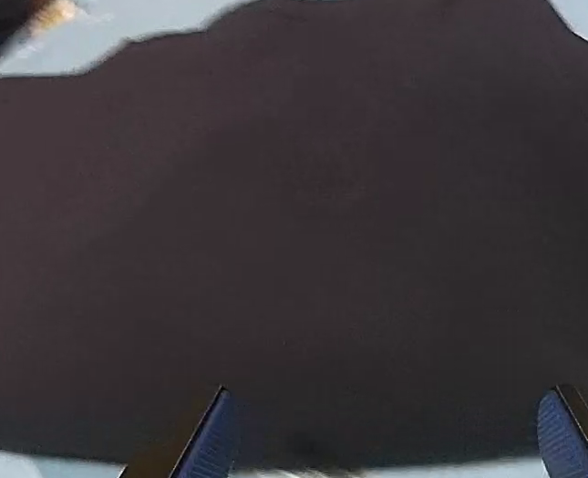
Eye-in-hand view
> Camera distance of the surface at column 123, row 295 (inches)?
~8.1 inches
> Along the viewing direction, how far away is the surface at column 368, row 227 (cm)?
~18.5 centimeters
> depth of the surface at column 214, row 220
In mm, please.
~214 millimeters
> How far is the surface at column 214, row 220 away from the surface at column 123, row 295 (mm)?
~45 millimeters
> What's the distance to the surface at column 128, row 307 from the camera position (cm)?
~20.1 centimeters
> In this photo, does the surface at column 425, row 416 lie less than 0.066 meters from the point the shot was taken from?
no
